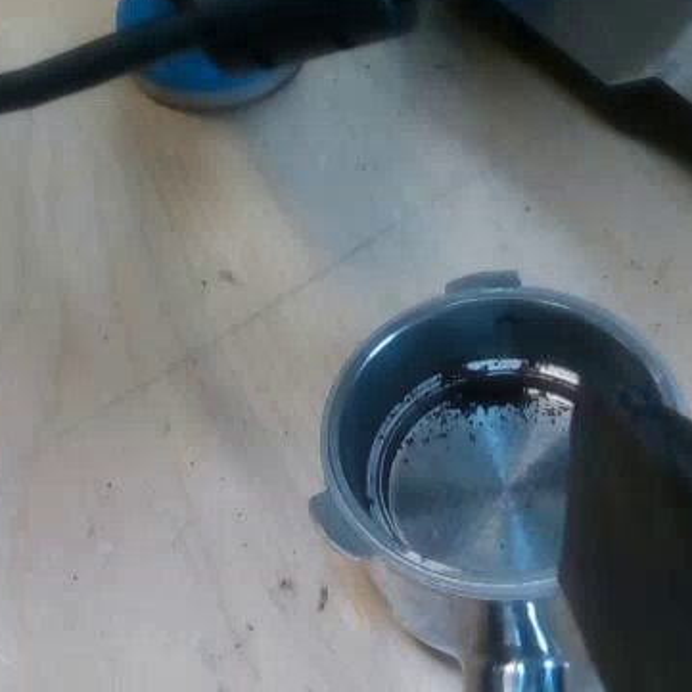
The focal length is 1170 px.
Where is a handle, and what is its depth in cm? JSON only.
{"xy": [516, 658], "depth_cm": 18.7}
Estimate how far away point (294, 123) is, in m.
0.293
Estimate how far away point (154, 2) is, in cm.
29.1
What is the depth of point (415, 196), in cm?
27.4
